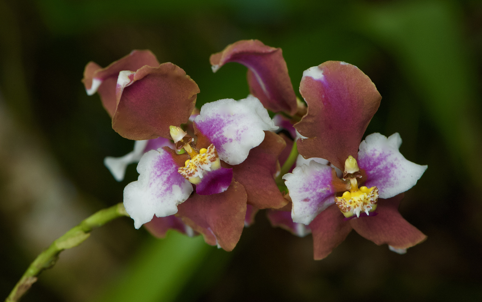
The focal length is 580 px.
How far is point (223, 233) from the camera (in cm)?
7.5
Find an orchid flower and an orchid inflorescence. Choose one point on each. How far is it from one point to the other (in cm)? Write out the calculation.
Orchid flower: at (196, 161), depth ≈ 7.3 cm
Orchid inflorescence: at (256, 148), depth ≈ 7.7 cm
Difference across the image ≈ 0.8 cm
Depth difference = 7.7 − 7.3 = 0.4 cm
Distance = √(difference across the image² + depth difference²) = √(0.8² + 0.4²) = 0.9 cm
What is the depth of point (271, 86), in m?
0.08
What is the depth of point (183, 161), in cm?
7.5
